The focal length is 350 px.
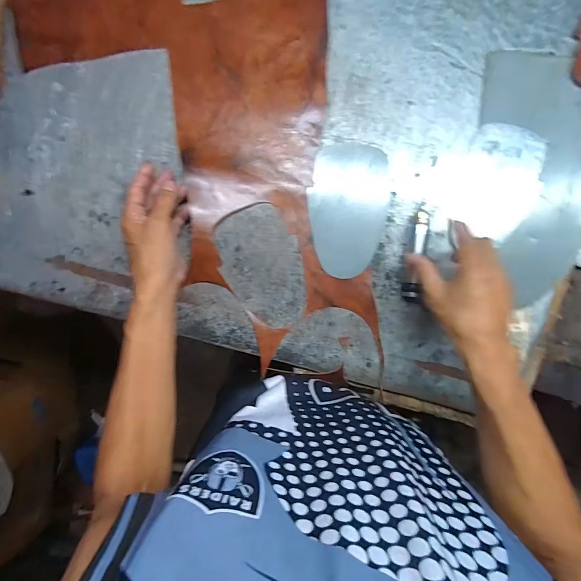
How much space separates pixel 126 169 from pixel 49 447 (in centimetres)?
123.0

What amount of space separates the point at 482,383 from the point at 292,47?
44.0cm

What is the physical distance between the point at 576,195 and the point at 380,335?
29.2 cm

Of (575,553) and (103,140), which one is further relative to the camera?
(103,140)

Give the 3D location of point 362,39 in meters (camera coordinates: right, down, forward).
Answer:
(0.085, -0.299, 0.447)

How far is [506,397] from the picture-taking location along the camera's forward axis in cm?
36.1

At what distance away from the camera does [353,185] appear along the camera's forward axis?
0.47 m

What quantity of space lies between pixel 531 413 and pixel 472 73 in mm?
400

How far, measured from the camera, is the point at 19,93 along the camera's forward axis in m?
0.44

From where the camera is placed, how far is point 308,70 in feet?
1.46

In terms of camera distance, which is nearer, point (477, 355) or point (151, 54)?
point (477, 355)

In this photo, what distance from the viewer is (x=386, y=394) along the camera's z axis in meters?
0.49

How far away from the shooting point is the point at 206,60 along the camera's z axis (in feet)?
1.47

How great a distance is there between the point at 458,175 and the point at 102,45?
1.559ft

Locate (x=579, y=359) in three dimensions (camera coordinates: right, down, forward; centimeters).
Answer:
(42.0, 10.3, 52.5)

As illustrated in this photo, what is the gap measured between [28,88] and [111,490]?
487 millimetres

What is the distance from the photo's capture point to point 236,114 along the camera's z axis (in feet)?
1.48

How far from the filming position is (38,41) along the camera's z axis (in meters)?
0.44

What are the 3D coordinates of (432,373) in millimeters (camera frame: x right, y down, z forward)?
(195, 117, 486)

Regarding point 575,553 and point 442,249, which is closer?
point 575,553

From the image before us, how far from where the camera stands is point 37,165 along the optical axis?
1.482ft
